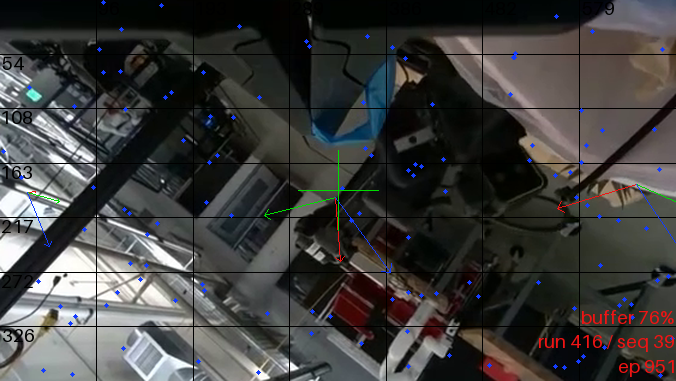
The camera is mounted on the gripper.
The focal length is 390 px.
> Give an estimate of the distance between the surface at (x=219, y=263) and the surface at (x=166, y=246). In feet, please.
2.3 feet.
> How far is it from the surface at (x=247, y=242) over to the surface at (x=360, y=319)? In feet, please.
7.3 feet.
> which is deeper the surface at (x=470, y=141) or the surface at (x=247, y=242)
The surface at (x=247, y=242).
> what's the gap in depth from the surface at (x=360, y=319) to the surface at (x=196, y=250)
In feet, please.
5.0 feet.
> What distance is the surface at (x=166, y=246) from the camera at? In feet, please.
17.0 feet.
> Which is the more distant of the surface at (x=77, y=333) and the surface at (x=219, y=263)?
The surface at (x=219, y=263).
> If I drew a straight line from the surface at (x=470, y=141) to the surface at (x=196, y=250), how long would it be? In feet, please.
17.9 feet.
